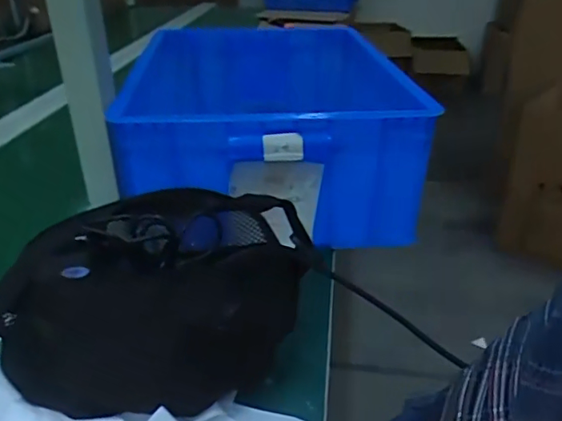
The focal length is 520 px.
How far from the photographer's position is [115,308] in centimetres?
38.5

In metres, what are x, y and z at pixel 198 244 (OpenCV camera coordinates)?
(-0.065, 0.027, 0.411)

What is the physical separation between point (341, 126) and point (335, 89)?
0.470m

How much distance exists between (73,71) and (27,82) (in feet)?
3.600

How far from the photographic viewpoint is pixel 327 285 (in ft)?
1.444

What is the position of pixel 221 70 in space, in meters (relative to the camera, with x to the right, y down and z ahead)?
(-0.117, -0.275, 1.016)

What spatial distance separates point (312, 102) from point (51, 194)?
612mm

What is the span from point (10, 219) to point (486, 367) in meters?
1.167

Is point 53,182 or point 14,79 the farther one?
point 14,79

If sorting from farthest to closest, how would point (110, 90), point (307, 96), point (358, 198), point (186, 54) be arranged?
point (307, 96) > point (186, 54) > point (358, 198) > point (110, 90)

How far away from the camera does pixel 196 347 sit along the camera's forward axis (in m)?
0.403

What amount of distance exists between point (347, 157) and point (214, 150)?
14.4cm

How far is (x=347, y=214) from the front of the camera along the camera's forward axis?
63.7cm

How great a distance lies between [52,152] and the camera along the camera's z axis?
1108mm

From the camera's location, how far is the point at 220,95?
1.070 meters

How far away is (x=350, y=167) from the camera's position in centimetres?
57.9

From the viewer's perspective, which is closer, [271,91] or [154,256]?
[154,256]

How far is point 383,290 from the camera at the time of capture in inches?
60.73

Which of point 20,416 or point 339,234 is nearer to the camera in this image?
point 20,416

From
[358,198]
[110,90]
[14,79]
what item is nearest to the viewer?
[110,90]

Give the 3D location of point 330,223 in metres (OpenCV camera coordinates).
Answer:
(0.062, 0.017, 0.646)

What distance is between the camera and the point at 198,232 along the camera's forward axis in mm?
405

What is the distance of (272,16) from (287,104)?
1.414 m
